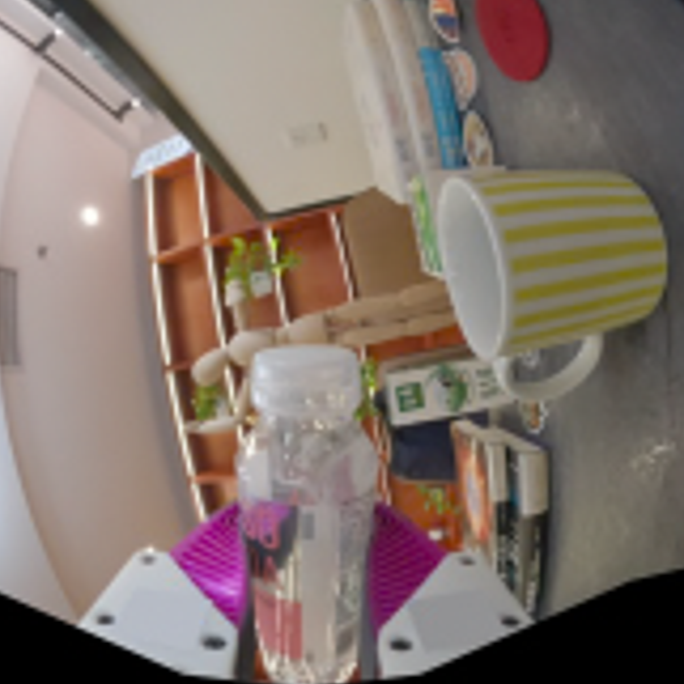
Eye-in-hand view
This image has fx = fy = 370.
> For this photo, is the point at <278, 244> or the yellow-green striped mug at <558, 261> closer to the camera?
yellow-green striped mug at <558, 261>
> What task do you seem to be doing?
I seem to be moving a bottle over a cluttered surface, though it isn't clear where it's going.
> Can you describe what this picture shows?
It's a sideways view of a grey surface with a striped mug, books, boxes and a wooden mannequin figure on it, an orange-brown shelf with plants behind, and a gripper with a bottle in the foreground.
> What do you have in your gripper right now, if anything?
I'm holding a clear plastic bottle between my purple fingers.
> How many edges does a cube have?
A cube has twelve edges.
